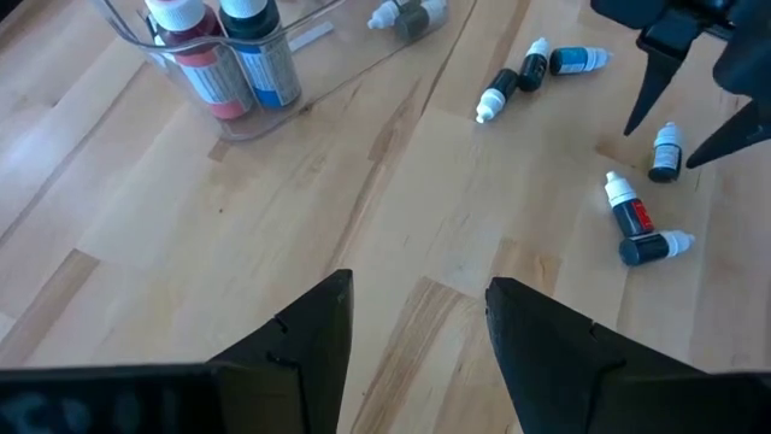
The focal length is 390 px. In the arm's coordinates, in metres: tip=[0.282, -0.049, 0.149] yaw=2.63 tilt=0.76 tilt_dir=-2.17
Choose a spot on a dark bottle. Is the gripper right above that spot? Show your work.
Dark bottle: pixel (630, 212)
Where the gripper would land: (386, 345)
Error right in the image ≈ 0.163 m
Error up in the image ≈ 0.082 m
Image right, in the arm's axes = (cos(yaw), sin(yaw)) = (cos(2.63), sin(2.63)) = (-0.872, 0.490)
Image up, in the arm's axes = (-sin(yaw), cos(yaw)) = (-0.490, -0.872)
Move = error right × image right + error up × image up = 0.163 × (-0.872, 0.490) + 0.082 × (-0.490, -0.872) = (-0.182, 0.008) m
New position = tip + move = (0.282, -0.049) + (-0.182, 0.008) = (0.100, -0.041) m
Distance to move = √((-0.182)² + 0.008²) = 0.182 m
Lined up (within 0.02 m)? 0.182 ≥ 0.02, so no
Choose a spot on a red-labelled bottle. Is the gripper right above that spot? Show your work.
Red-labelled bottle: pixel (186, 18)
Where the gripper would land: (386, 345)
Error right in the image ≈ -0.119 m
Error up in the image ≈ 0.164 m
Image right, in the arm's axes = (cos(yaw), sin(yaw)) = (cos(2.63), sin(2.63)) = (-0.872, 0.490)
Image up, in the arm's axes = (-sin(yaw), cos(yaw)) = (-0.490, -0.872)
Move = error right × image right + error up × image up = -0.119 × (-0.872, 0.490) + 0.164 × (-0.490, -0.872) = (0.023, -0.201) m
New position = tip + move = (0.282, -0.049) + (0.023, -0.201) = (0.305, -0.250) m
Distance to move = √(0.023² + (-0.201)²) = 0.202 m
Lined up (within 0.02 m)? 0.202 ≥ 0.02, so no
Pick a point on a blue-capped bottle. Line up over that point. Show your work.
Blue-capped bottle: pixel (249, 17)
Where the gripper would land: (386, 345)
Error right in the image ≈ -0.087 m
Error up in the image ≈ 0.173 m
Image right, in the arm's axes = (cos(yaw), sin(yaw)) = (cos(2.63), sin(2.63)) = (-0.872, 0.490)
Image up, in the arm's axes = (-sin(yaw), cos(yaw)) = (-0.490, -0.872)
Move = error right × image right + error up × image up = -0.087 × (-0.872, 0.490) + 0.173 × (-0.490, -0.872) = (-0.009, -0.193) m
New position = tip + move = (0.282, -0.049) + (-0.009, -0.193) = (0.273, -0.242) m
Distance to move = √((-0.009)² + (-0.193)²) = 0.193 m
Already lined up (within 0.02 m)? 0.193 ≥ 0.02, so no
